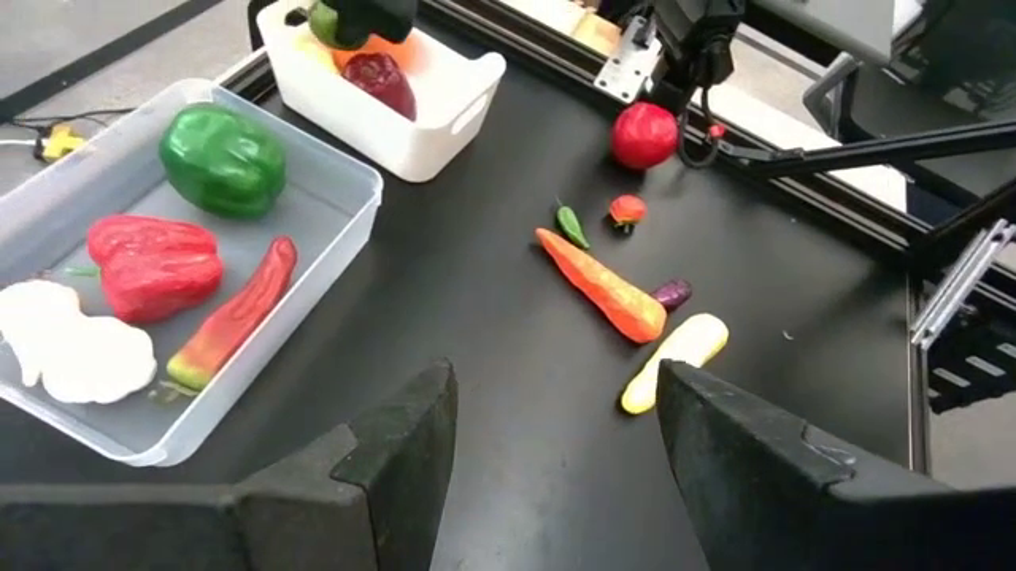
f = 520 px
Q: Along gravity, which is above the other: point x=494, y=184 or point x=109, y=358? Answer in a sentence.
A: It's point x=109, y=358.
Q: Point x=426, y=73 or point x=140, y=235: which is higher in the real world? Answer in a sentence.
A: Point x=140, y=235 is higher.
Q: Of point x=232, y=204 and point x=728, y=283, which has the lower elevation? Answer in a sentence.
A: Point x=728, y=283 is lower.
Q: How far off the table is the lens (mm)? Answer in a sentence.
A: It's 391 millimeters up.
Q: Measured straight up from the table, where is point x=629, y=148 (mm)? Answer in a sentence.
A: It's 35 millimeters up.
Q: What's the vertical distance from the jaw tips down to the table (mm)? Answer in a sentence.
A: The tips are 292 millimeters up.
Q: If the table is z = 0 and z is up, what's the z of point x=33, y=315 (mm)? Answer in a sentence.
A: Its height is 37 millimeters.
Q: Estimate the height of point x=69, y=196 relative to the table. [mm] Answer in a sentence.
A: Its height is 45 millimeters.
